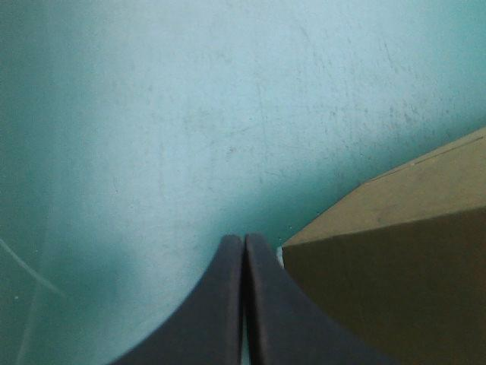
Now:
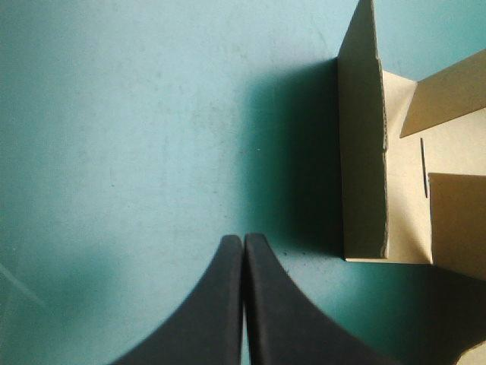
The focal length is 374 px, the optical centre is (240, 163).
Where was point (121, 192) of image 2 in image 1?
[124, 194]
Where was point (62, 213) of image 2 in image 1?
[74, 216]
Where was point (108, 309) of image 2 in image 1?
[120, 296]
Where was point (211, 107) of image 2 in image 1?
[201, 112]
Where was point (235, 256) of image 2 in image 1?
on the gripper
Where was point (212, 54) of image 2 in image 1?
[198, 63]
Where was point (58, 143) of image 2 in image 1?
[66, 156]
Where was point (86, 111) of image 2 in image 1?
[88, 126]
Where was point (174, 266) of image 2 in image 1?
[176, 256]
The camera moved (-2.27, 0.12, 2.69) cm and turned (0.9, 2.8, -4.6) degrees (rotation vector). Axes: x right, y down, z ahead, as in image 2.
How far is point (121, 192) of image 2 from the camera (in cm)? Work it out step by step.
In image 1: (124, 194)
Lens distortion: small
Without the rotation = (124, 194) rotated by (-0.9, -2.8, 4.6) degrees = (101, 190)
Shift in x = 101 − 121 = -20 px
Pixels from centre = 101 − 240 = -139 px
Depth = (focal length × move right − pixels from centre × move ahead) / shift = (374 × (-2.27) − (-139) × 2.69) / (-20) = (-848.98 − (-373.91)) / (-20) = -475.07 / (-20) = 23.8 cm
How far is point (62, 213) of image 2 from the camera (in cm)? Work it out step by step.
In image 1: (74, 216)
Lens distortion: small
Without the rotation = (74, 216) rotated by (-0.9, -2.8, 4.6) degrees = (47, 209)
Shift in x = 47 − 62 = -15 px
Pixels from centre = 47 − 240 = -193 px
Depth = (focal length × move right − pixels from centre × move ahead) / shift = (374 × (-2.27) − (-193) × 2.69) / (-15) = (-848.98 − (-519.17)) / (-15) = -329.81 / (-15) = 22.0 cm
